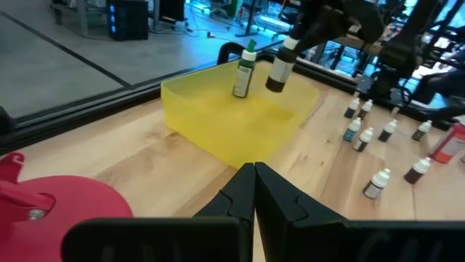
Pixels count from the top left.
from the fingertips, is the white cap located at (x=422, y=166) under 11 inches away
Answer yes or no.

no

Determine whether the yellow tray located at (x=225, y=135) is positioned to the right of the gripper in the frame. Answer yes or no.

no

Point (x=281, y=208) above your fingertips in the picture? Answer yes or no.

No.

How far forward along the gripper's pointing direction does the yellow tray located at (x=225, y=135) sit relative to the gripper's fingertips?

Something like 19.6 centimeters.

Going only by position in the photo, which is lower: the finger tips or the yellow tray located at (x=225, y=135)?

The finger tips are lower in the photo.

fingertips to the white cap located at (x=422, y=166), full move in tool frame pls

Shift 28.9 centimeters right, 12.0 centimeters down and 23.5 centimeters forward.

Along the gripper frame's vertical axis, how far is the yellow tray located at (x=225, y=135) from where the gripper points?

It's 5.4 centimeters down in the gripper's frame.

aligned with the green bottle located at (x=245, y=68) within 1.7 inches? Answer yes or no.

yes

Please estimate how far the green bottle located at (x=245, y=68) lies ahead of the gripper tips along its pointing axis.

Something like 39.5 centimeters.

